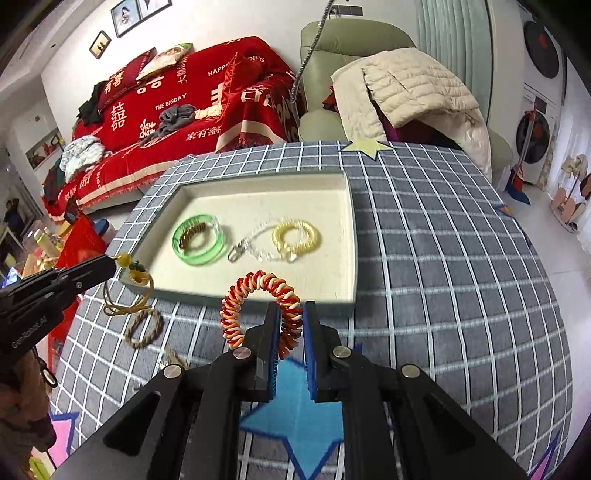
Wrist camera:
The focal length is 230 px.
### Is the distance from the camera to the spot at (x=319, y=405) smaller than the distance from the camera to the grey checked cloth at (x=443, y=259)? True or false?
True.

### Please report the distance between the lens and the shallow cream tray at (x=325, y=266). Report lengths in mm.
249 mm.

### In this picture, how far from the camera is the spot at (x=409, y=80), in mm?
456 mm.

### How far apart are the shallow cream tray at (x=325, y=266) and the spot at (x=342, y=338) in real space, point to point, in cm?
8.4 cm.

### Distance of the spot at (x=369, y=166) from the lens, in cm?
37.4 cm.

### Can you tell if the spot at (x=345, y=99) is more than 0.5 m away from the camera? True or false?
True.

